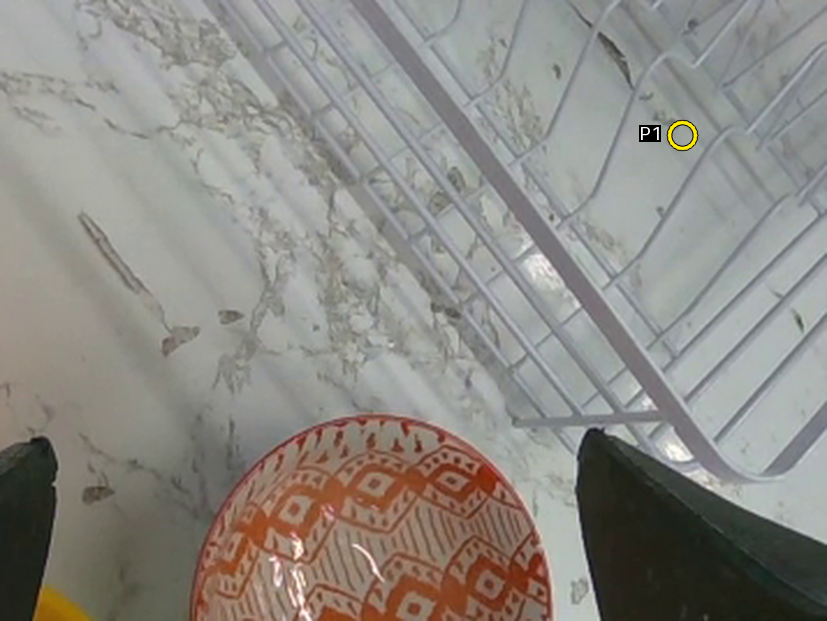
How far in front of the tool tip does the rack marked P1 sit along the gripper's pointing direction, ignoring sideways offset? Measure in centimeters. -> Something like 26.1 cm.
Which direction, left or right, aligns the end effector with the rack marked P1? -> Right, that's it.
